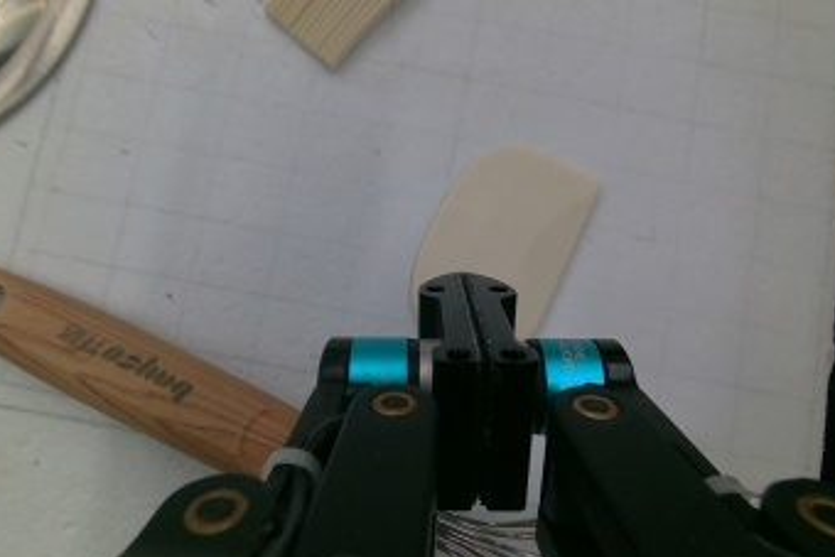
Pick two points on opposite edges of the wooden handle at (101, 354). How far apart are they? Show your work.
Real size ≈ 2.2 cm
Endpoints: (80, 397), (119, 320)
Apparent size = sqrt((119 - 80)^2 + (397 - 320)^2) = 86 px
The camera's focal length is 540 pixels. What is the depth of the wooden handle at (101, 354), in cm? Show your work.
Distance from the camera = focal length * real size / apparent size = 540 * 2.2 / 86 = 13.8 cm
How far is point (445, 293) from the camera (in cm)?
9.1
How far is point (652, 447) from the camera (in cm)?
6.1
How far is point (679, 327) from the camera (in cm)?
16.1
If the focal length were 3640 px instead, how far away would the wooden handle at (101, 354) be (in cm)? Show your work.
Distance from the camera = focal length * real size / apparent size = 3640 * 2.2 / 86 = 93.1 cm
